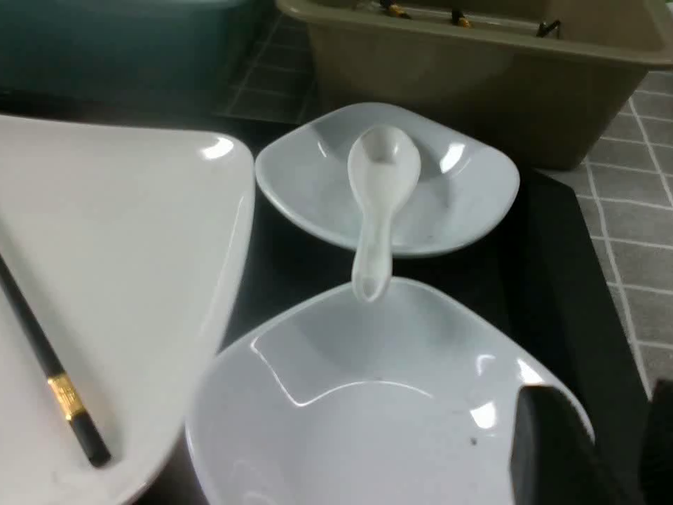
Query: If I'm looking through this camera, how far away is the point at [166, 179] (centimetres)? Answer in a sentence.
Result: The depth is 35.4 cm.
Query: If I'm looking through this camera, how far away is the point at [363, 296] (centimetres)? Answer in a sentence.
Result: The depth is 25.6 cm.
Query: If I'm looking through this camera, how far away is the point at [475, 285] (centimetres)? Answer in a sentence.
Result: The depth is 31.0 cm.
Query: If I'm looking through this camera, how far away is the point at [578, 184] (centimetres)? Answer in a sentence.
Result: The depth is 38.3 cm.
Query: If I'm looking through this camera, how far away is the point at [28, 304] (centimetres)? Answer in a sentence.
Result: The depth is 28.4 cm.
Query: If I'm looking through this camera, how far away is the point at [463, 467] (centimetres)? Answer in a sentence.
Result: The depth is 23.1 cm.
